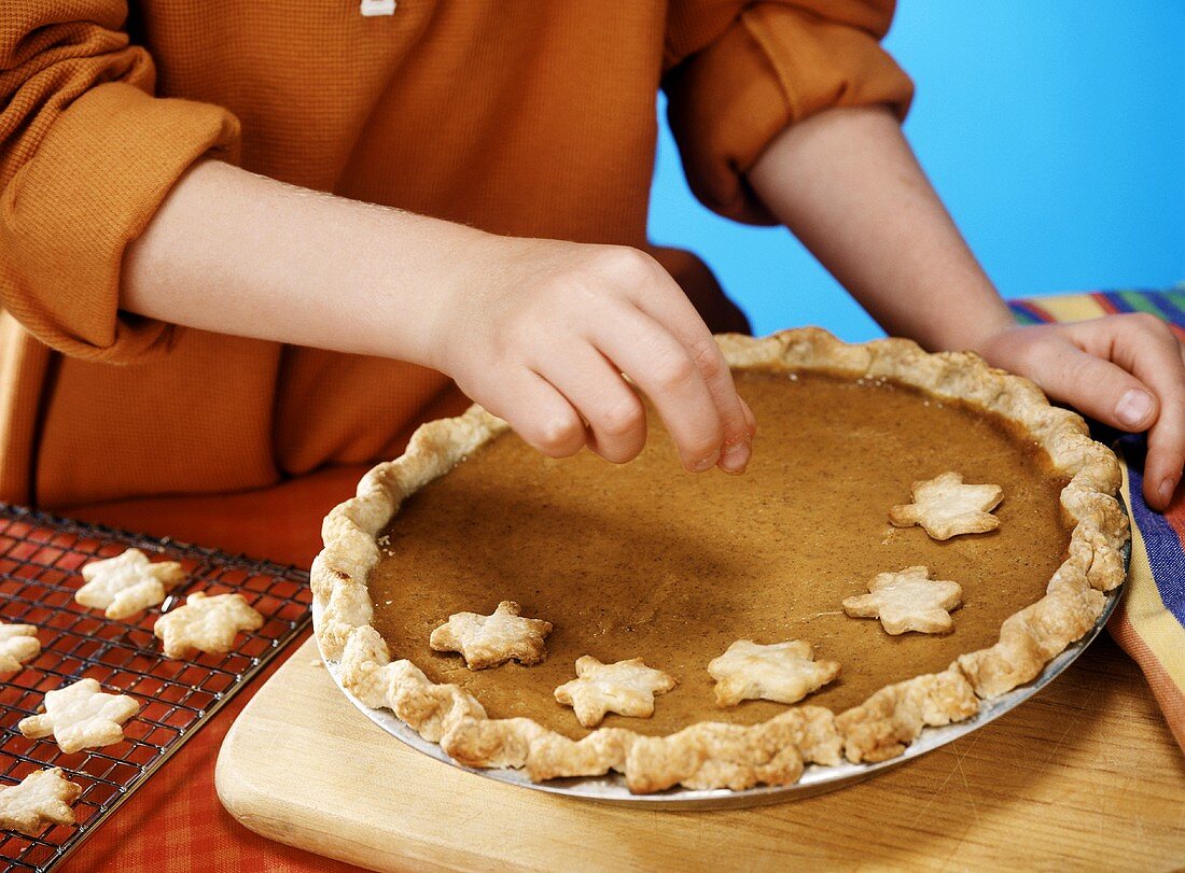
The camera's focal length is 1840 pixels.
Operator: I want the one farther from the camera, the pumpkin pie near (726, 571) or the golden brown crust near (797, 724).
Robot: pumpkin pie
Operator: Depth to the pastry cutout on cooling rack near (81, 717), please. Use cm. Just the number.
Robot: 59.6
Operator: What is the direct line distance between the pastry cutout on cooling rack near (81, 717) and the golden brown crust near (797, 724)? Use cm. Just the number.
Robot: 24.2
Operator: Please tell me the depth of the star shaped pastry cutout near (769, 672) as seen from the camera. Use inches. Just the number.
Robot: 20.5
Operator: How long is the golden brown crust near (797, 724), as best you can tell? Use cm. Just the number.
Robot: 23.4
